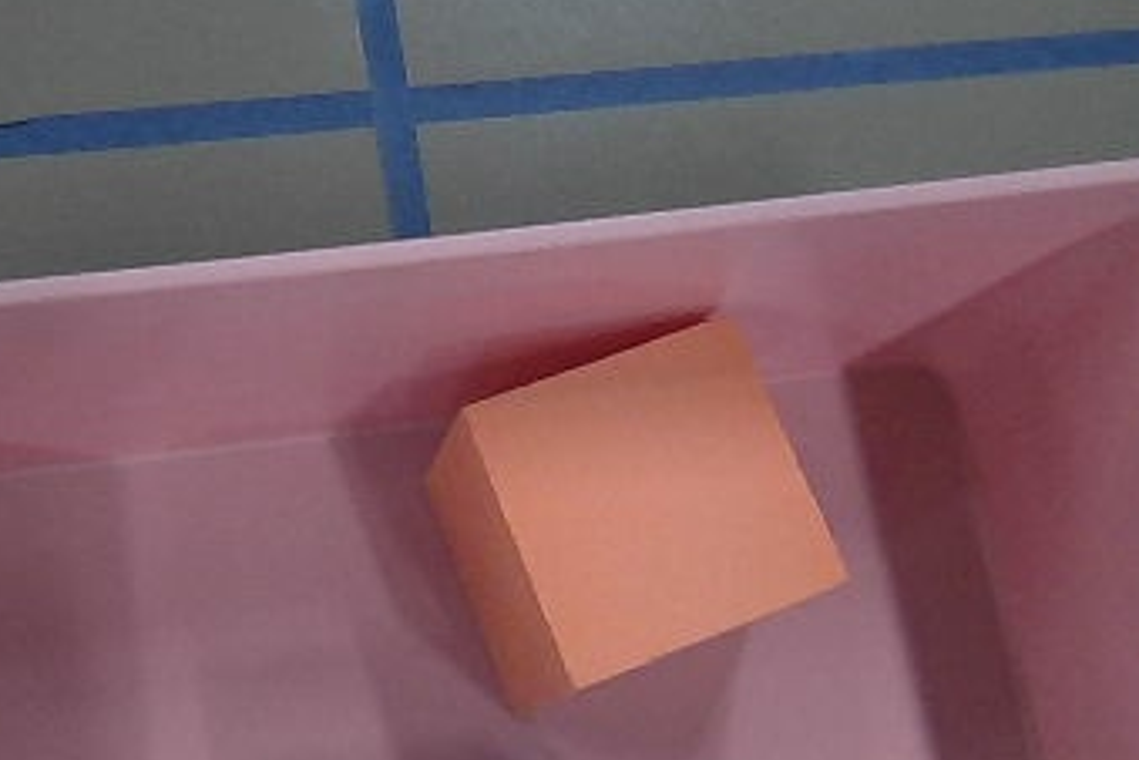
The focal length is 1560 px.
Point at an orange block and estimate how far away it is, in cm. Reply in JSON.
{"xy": [626, 512], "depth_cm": 31.7}
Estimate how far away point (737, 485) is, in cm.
32.1
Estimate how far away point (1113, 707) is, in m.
0.348
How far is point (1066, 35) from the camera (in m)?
0.425
